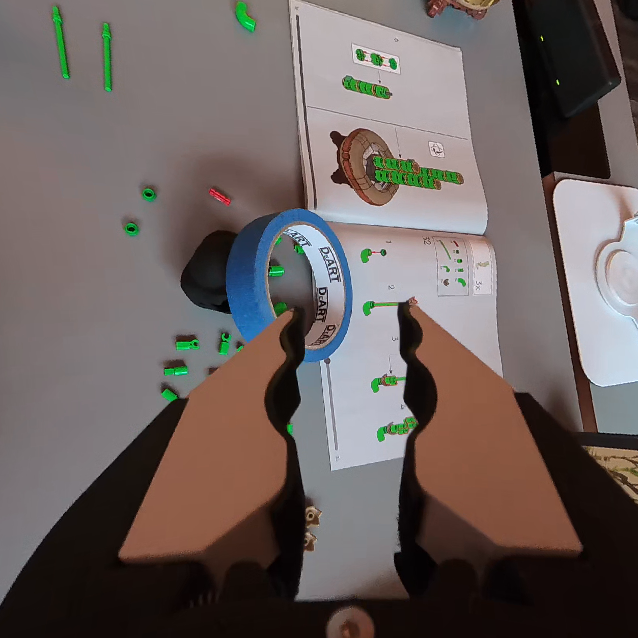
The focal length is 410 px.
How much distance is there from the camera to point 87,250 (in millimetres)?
281

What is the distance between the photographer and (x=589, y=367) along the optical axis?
0.393m

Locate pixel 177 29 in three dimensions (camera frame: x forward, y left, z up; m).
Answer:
(0.333, 0.100, 0.211)

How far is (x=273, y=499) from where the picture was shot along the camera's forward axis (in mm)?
70

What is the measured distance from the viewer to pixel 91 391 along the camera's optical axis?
264mm

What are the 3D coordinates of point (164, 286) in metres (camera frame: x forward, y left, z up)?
(0.290, 0.101, 0.019)

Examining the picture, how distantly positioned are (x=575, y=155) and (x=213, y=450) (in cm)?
52.9

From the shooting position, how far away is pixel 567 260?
16.22 inches

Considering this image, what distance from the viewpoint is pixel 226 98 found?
334 mm

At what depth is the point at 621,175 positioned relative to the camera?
0.475m

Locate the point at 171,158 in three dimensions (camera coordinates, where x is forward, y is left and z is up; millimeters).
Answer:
(311, 100, 110)

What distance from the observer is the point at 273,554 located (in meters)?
0.072

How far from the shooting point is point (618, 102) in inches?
19.67
